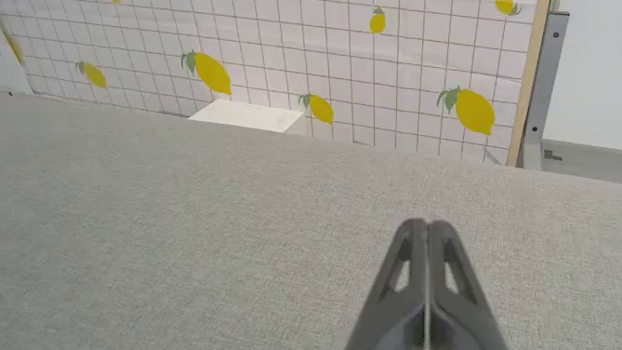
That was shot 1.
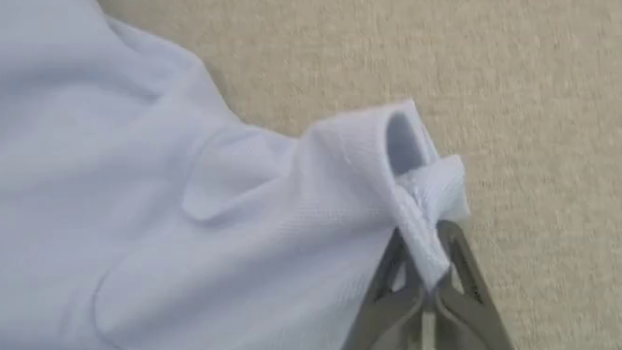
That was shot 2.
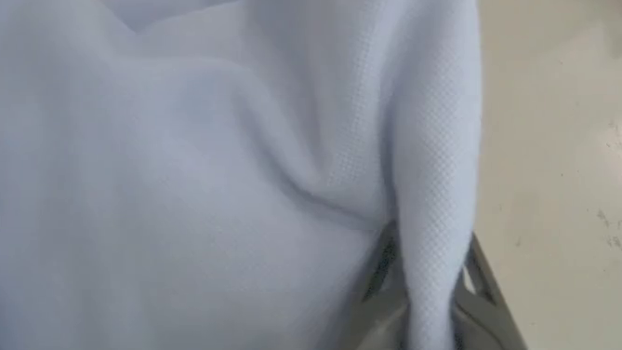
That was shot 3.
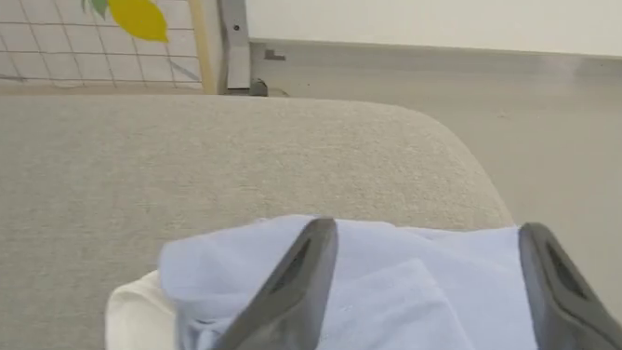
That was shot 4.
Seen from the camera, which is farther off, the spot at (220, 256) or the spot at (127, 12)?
It's the spot at (127, 12).

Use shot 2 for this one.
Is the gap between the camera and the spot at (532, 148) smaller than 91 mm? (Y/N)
N.

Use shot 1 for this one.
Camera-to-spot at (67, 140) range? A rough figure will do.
473 mm.

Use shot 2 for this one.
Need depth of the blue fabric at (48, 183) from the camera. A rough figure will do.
Maybe 180 mm.

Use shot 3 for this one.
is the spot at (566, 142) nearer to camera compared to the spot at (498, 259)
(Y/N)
N.

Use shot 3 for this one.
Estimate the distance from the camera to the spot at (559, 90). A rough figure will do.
The depth is 832 mm.

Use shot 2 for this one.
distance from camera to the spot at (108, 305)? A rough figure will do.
Maybe 159 mm.

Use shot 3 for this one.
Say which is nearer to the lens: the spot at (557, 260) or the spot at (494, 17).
It looks like the spot at (557, 260) is nearer.

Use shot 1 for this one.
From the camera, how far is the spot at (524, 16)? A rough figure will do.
The depth is 695 mm.

